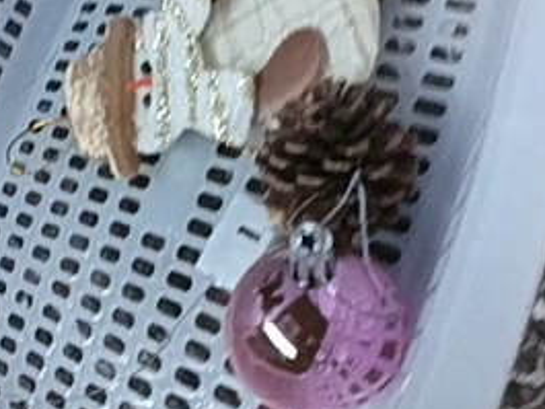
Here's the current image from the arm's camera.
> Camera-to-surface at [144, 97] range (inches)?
9.5 inches.
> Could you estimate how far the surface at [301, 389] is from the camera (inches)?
6.6 inches.
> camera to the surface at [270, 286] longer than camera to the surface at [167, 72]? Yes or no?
No.
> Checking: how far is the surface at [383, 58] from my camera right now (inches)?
8.7 inches.
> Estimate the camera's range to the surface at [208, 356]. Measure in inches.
8.7 inches.
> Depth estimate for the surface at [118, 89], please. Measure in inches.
9.6 inches.
